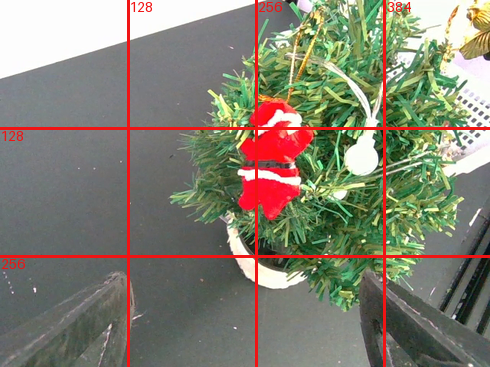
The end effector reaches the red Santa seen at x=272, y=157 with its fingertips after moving 1.1 cm right, 2.2 cm up and 6.3 cm forward.
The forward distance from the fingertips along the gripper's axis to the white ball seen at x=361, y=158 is 6.0 cm.
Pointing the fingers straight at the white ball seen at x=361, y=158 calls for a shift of 5.2 cm right and 2.3 cm up.
